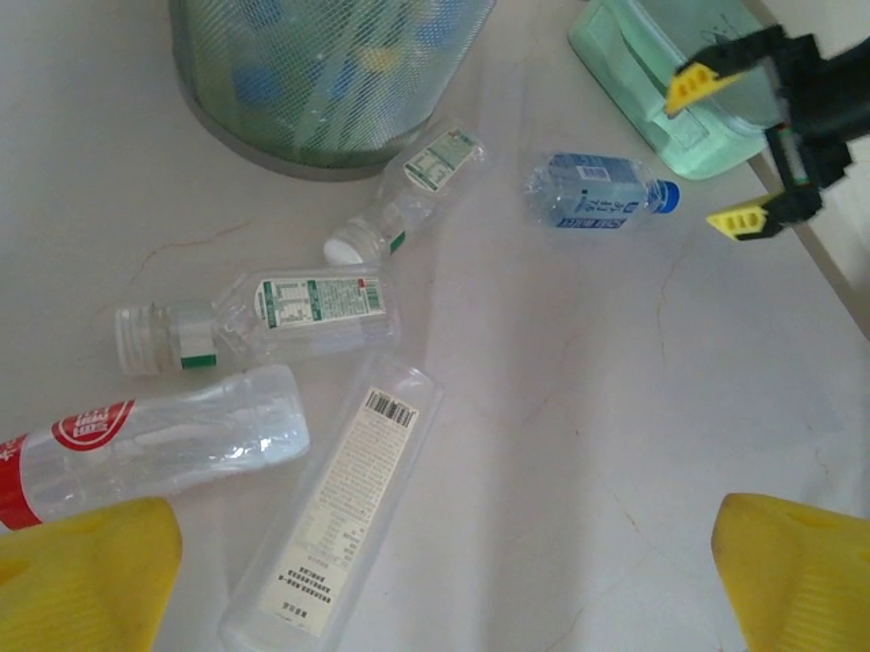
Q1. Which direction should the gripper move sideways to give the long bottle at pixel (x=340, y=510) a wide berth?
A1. right

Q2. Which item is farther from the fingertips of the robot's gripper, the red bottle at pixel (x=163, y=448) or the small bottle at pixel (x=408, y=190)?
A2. small bottle

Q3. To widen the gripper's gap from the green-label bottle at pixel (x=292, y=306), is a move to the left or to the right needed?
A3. right

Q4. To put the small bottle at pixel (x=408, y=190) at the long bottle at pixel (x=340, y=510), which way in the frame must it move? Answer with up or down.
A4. down

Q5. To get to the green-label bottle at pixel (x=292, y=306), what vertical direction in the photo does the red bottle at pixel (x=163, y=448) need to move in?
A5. up

